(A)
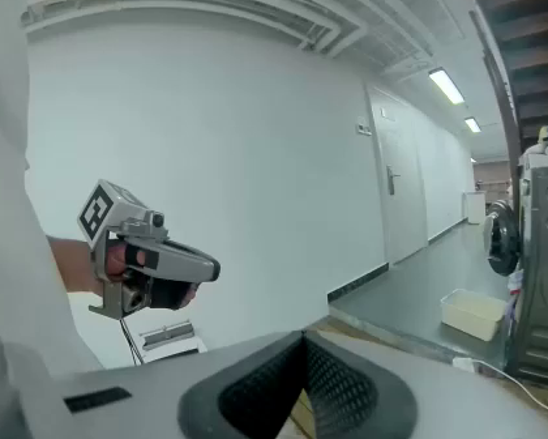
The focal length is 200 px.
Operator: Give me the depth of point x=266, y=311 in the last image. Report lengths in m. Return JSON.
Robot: {"answer_m": 1.23}
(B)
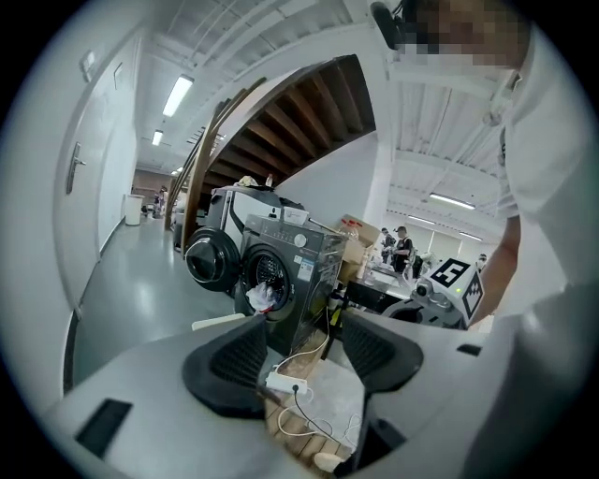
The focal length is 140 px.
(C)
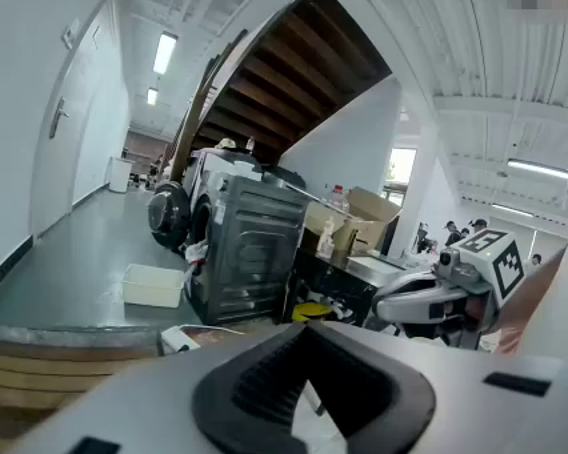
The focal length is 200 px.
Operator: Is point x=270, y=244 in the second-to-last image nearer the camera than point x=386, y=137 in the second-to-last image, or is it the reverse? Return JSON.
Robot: {"answer": "point x=270, y=244 in the second-to-last image"}
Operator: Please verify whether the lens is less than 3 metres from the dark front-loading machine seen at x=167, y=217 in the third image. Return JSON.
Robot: {"answer": true}
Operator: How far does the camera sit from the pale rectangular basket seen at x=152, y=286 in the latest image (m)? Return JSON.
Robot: {"answer_m": 1.03}
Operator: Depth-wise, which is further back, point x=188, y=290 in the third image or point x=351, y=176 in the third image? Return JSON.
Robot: {"answer": "point x=351, y=176 in the third image"}
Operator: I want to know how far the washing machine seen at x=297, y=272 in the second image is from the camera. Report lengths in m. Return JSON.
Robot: {"answer_m": 0.71}
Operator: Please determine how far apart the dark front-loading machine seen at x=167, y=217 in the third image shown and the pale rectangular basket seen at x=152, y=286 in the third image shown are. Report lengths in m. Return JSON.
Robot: {"answer_m": 0.47}
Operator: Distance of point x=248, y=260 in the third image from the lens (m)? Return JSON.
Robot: {"answer_m": 1.11}
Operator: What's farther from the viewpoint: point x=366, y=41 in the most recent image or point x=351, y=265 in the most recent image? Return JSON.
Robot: {"answer": "point x=366, y=41 in the most recent image"}
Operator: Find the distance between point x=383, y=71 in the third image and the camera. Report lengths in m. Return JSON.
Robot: {"answer_m": 1.63}
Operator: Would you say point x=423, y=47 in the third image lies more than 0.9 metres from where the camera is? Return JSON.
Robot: {"answer": true}
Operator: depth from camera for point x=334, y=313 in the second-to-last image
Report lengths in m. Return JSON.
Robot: {"answer_m": 1.24}
